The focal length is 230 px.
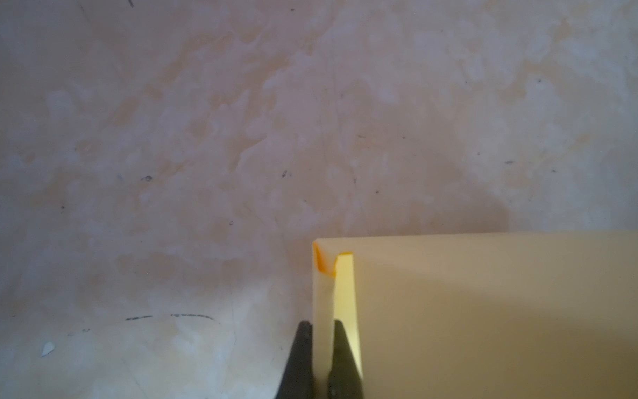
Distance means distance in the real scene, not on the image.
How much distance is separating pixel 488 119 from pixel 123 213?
0.756 ft

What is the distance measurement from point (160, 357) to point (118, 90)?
0.143 meters

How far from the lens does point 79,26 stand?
133mm

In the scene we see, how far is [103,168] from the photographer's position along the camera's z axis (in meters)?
0.133

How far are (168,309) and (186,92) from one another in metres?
0.117

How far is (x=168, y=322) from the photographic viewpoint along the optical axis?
0.135 metres

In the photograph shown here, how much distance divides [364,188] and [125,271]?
0.145 metres

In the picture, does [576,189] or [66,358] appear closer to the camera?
[66,358]

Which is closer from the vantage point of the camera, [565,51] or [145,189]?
[145,189]

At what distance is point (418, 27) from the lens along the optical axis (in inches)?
6.03

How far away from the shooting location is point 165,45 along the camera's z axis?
138 millimetres

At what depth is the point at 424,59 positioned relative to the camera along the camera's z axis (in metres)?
0.153

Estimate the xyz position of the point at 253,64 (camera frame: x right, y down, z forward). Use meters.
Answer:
(-0.039, -0.075, 0.142)

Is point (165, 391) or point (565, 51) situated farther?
point (565, 51)

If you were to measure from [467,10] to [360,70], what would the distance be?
8.4cm

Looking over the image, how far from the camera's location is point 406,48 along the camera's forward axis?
15.2cm

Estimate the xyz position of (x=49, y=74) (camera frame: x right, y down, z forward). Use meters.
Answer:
(-0.148, -0.064, 0.131)

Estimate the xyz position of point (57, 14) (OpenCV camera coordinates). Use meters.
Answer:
(-0.144, -0.095, 0.132)

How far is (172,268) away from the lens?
13.6 centimetres

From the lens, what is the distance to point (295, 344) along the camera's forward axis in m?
0.080

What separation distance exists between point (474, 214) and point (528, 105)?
0.080 m
